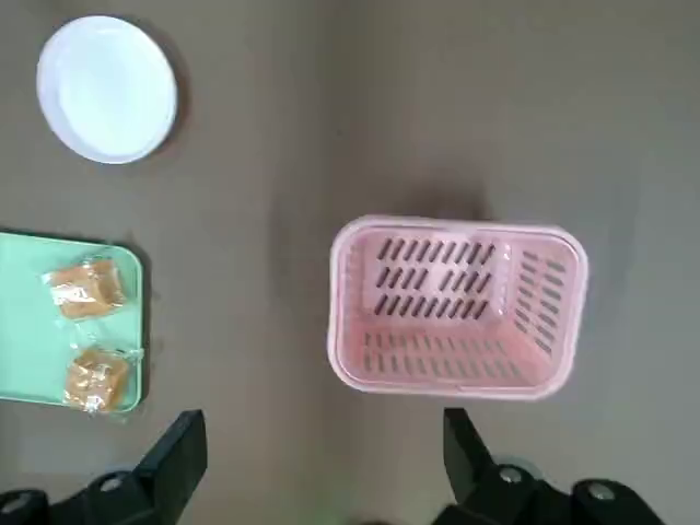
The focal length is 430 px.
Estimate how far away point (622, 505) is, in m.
0.086
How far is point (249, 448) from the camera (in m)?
0.679
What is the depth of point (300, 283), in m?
0.621
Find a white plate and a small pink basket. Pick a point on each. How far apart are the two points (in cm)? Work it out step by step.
White plate: pixel (105, 79), depth ~ 56.6 cm
Small pink basket: pixel (451, 308), depth ~ 62.1 cm
Offset in the image plane ~ 57.2 cm
Depth offset = 62.1 - 56.6 = 5.5 cm
Straight-line distance = sqrt(offset in the image plane**2 + depth offset**2) = sqrt(57.2**2 + 5.5**2) = 57.5 cm
